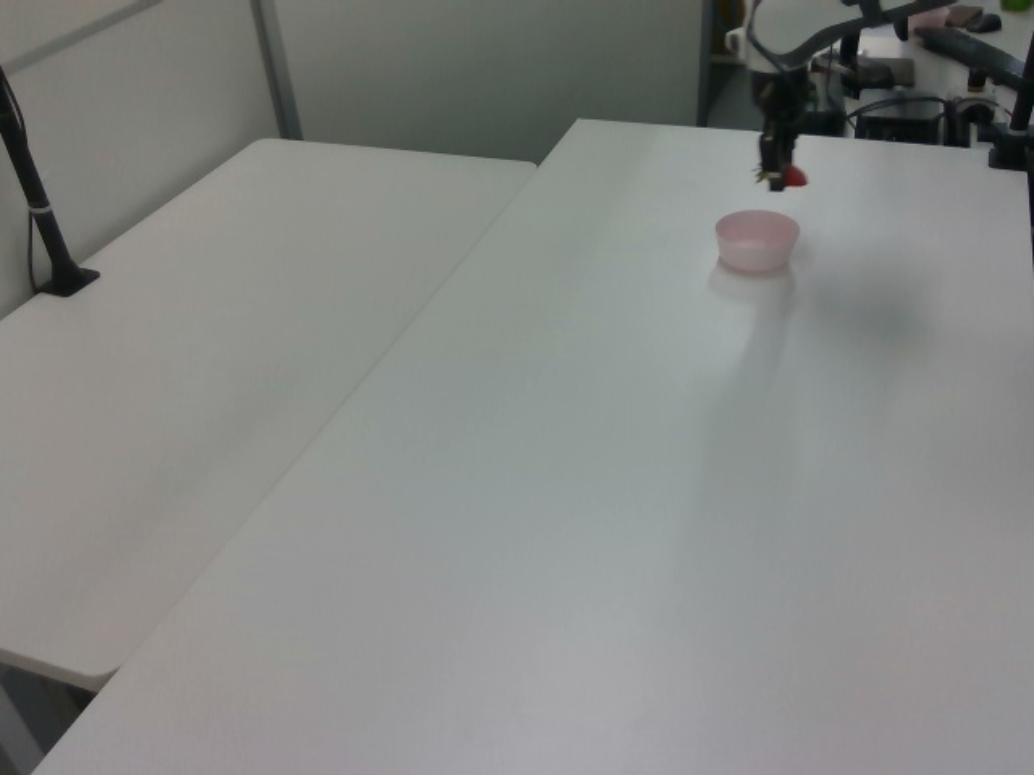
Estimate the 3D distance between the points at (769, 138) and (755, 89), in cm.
6.7
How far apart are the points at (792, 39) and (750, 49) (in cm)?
16.1
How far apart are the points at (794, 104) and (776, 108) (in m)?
0.023
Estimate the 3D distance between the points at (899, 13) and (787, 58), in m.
0.139
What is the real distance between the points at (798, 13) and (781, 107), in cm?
21.4
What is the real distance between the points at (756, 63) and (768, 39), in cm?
14.2
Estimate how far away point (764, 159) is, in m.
1.328
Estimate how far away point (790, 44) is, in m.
1.116
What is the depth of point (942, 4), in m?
1.000
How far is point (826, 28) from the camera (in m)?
1.085
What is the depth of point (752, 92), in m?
1.316
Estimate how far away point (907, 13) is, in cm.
102.5
